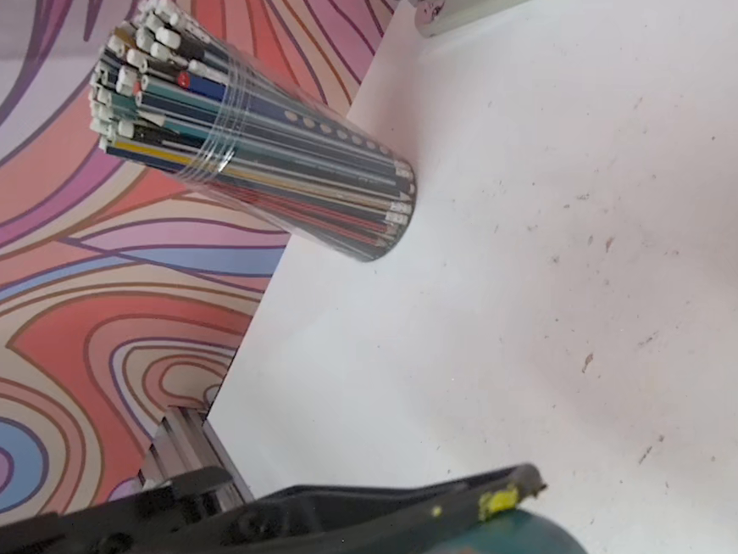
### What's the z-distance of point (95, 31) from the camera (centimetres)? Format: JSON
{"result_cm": 51.5}

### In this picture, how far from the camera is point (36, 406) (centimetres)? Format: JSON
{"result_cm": 59.3}

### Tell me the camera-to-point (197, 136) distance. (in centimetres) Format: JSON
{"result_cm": 35.3}

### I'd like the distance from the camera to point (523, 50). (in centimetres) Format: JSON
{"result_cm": 39.1}

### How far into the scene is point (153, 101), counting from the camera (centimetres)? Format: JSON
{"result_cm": 33.5}

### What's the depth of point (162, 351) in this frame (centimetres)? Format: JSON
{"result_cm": 62.9}

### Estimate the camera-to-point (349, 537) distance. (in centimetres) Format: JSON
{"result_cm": 9.5}

